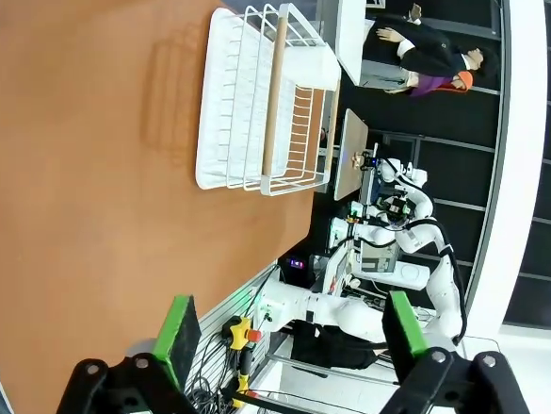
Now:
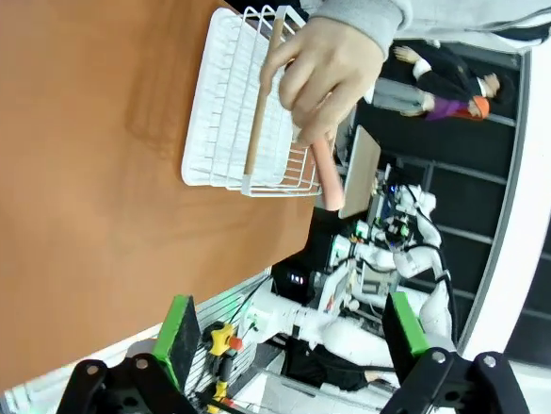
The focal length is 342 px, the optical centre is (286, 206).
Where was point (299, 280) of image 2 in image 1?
[299, 264]
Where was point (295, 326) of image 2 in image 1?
[308, 312]
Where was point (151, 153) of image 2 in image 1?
[166, 162]
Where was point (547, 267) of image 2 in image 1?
[540, 230]
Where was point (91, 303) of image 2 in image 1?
[123, 318]
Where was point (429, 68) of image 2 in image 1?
[412, 47]
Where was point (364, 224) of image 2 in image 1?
[358, 204]
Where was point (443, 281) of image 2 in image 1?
[446, 255]
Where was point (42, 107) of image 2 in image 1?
[59, 129]
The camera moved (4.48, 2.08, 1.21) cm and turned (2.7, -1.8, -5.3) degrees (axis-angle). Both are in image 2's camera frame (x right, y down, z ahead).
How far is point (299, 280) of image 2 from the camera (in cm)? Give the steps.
In image 1: (299, 264)
Lens distortion: small
With the camera's turn undone = (299, 264) rotated by (-2.7, 1.8, 5.3) degrees = (304, 282)
Disparity in x = 304 − 299 = 5 px, too small to triangulate
Depth by eye ≈ 254.9 cm
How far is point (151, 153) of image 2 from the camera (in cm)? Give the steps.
In image 1: (166, 162)
Lens distortion: too large to triangulate
Depth by eye ≈ 47.2 cm
